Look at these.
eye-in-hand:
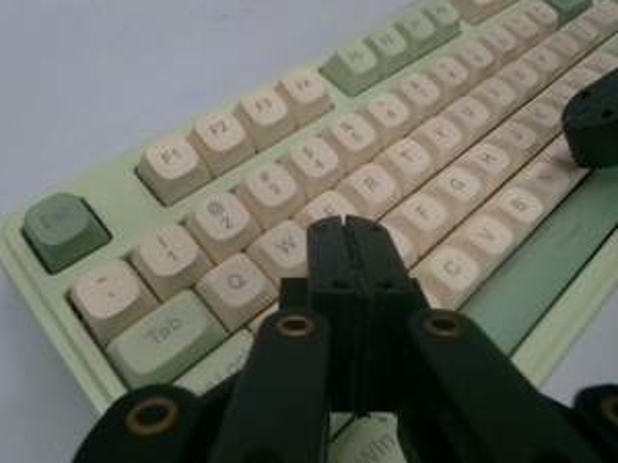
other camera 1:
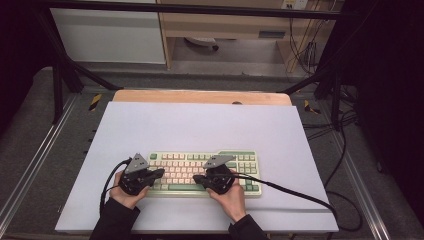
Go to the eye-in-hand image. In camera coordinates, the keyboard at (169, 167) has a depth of 13.9 centimeters.
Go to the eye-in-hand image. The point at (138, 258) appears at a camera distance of 12.4 centimeters.
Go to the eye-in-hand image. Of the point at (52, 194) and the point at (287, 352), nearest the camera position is the point at (287, 352).
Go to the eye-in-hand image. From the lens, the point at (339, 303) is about 7.6 centimeters away.
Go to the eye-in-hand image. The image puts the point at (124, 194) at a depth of 14.2 centimeters.
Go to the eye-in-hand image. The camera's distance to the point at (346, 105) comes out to 17.6 centimeters.
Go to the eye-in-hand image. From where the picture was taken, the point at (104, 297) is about 11.6 centimeters away.
